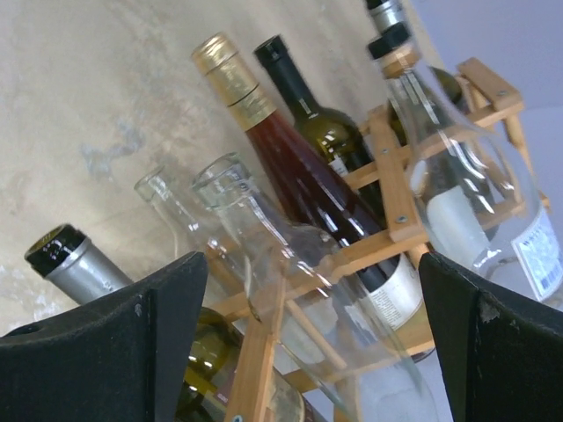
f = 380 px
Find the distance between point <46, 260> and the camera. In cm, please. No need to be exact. 20
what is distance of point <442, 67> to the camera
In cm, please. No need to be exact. 61
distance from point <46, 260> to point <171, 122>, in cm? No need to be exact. 21
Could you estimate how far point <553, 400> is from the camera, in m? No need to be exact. 0.06
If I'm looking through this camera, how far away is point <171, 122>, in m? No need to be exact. 0.38
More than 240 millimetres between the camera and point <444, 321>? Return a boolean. false
